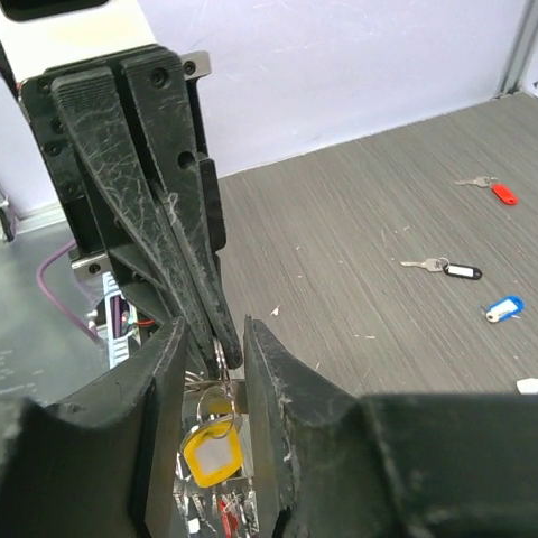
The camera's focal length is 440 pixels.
Q: How far left or right of the fingertips is the yellow key at [212, 456], in m? Digits only. Use signs: + is left.
A: 0.001
